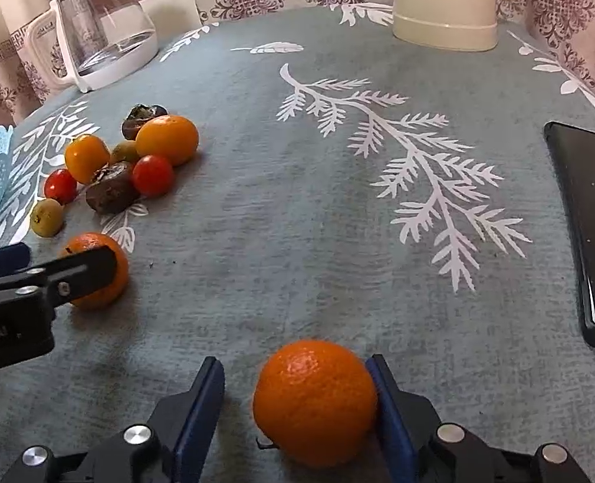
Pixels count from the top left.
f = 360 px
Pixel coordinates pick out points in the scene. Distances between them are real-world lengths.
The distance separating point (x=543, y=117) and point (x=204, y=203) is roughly 9.6in.
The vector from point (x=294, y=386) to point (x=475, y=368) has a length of 2.7in.
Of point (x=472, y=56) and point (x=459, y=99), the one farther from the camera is point (x=472, y=56).
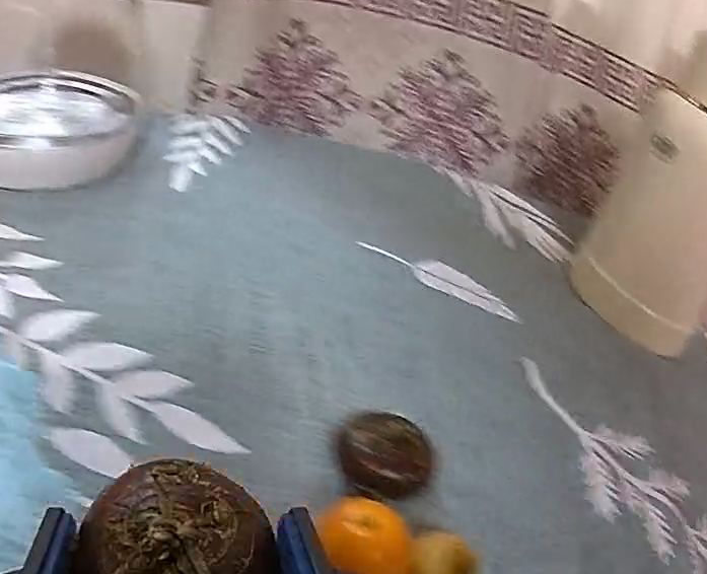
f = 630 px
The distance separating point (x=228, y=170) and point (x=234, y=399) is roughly 9.3in.
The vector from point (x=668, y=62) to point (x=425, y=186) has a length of 13.6in.
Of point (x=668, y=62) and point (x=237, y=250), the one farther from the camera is point (x=668, y=62).
